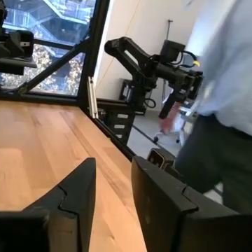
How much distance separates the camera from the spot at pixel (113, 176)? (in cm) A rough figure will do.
45 cm
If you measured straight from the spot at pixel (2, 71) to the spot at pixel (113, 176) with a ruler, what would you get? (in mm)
766 mm
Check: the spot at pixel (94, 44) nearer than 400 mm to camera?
No
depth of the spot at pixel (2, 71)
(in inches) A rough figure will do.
36 in
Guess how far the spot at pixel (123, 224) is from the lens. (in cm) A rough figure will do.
34 cm
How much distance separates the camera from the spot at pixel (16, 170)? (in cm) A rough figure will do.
37 cm
